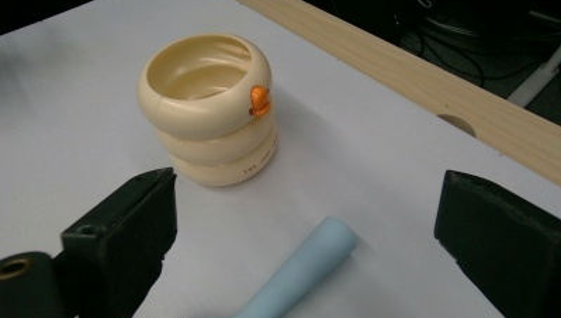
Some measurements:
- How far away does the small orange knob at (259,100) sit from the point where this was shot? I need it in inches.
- Approx. 8.4 inches
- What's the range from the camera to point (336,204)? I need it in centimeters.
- Approx. 26.0 centimeters
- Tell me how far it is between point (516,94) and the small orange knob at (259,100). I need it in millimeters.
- Approx. 1386 millimeters
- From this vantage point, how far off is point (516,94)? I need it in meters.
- Approx. 1.207 meters
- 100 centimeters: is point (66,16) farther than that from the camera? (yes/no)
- No
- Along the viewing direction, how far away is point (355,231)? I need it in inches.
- Approx. 9.7 inches
